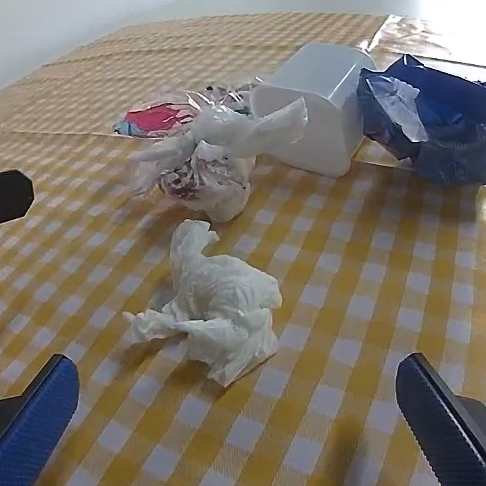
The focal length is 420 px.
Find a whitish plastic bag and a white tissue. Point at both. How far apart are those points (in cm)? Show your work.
Whitish plastic bag: at (204, 165), depth: about 20.0 cm
White tissue: at (223, 302), depth: about 15.4 cm
Difference across the image: about 6.1 cm
Depth difference = 20.0 - 15.4 = 4.6 cm
Distance = sqrt(difference across the image^2 + depth difference^2) = sqrt(6.1^2 + 4.6^2) = 7.6 cm
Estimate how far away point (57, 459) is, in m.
0.134
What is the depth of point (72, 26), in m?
0.841
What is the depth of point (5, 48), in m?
0.705
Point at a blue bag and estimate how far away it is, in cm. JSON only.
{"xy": [455, 128], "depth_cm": 17.6}
